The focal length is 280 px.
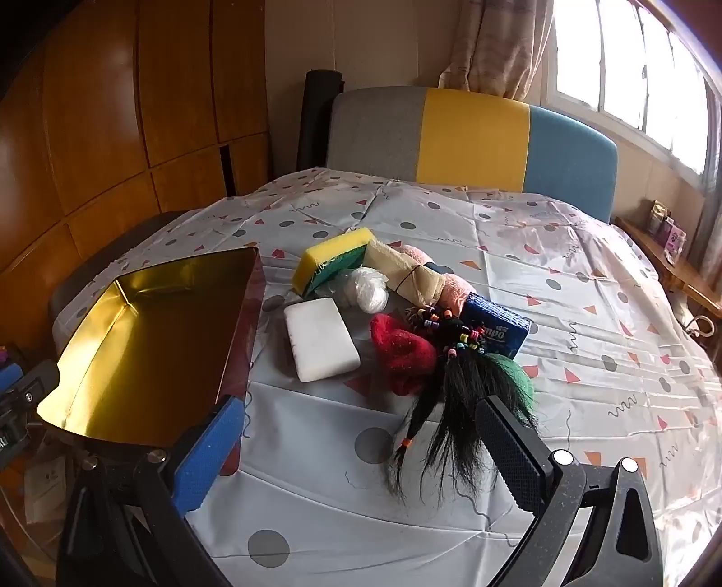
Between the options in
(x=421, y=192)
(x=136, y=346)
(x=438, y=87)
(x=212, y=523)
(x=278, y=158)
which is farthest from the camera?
(x=278, y=158)

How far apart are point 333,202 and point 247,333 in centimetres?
42.9

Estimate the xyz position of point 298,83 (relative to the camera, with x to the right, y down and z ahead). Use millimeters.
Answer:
(-308, -1172, 1015)

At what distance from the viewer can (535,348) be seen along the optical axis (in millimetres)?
279

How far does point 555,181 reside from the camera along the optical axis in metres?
0.676

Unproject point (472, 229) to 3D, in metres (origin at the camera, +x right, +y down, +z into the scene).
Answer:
(0.240, -0.183, 0.535)

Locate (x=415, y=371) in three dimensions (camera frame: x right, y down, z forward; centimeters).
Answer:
(4.6, 4.6, 22.2)

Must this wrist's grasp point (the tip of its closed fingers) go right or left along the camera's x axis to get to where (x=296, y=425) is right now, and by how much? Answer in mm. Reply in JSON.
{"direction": "left", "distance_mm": 53}

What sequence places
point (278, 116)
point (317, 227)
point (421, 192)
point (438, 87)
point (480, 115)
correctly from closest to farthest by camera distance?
1. point (317, 227)
2. point (421, 192)
3. point (480, 115)
4. point (438, 87)
5. point (278, 116)

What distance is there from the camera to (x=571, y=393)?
0.228m

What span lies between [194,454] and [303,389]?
177mm

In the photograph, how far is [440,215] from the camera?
1.844 feet

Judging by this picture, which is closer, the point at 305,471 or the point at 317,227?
the point at 305,471

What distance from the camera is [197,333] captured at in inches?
11.69

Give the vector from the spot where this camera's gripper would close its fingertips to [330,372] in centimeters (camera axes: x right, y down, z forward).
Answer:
(-2.6, 1.4, 11.3)

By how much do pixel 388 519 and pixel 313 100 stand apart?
134.0cm

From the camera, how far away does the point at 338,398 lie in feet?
0.767

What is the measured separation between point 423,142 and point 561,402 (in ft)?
2.984

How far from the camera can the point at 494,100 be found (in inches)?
25.68

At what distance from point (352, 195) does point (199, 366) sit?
0.517m

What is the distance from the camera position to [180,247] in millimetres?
491

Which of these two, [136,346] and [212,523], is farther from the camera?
[136,346]

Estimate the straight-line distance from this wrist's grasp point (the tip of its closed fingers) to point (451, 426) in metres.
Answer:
0.080

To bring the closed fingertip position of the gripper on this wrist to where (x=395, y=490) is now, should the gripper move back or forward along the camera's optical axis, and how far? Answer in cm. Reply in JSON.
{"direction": "forward", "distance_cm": 4.4}

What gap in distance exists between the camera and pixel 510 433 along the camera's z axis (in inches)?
2.94

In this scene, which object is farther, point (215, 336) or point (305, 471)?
point (215, 336)

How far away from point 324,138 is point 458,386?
1185 mm
